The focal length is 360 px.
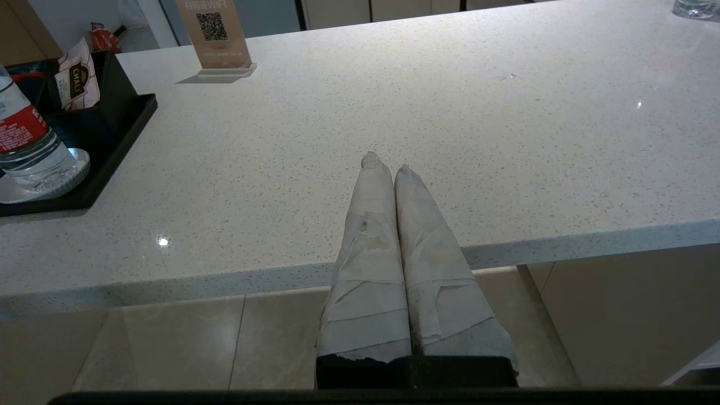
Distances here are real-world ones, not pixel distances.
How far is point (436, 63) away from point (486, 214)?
325mm

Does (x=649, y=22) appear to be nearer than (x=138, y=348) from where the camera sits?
Yes

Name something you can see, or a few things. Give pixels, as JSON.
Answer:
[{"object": "red-capped water bottle", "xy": [22, 140]}]

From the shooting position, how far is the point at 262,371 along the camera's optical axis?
1140mm

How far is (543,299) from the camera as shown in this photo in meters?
1.19

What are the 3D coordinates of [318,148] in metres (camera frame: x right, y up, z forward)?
(-0.056, 0.074, 0.462)

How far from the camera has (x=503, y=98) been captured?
50.2cm

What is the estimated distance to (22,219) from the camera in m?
0.43

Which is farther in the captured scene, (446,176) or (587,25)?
(587,25)

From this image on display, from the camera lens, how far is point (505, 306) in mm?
1233

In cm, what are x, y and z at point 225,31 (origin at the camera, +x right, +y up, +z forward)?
(-23.5, 30.2, 61.6)

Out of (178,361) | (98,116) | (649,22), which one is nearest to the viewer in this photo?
(98,116)

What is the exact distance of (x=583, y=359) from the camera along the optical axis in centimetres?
103.0

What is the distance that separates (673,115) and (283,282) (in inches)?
20.27

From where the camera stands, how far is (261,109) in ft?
1.78

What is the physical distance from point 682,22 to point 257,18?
1826 mm

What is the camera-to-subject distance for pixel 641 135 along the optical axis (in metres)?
0.43

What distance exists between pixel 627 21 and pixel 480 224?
58.9cm
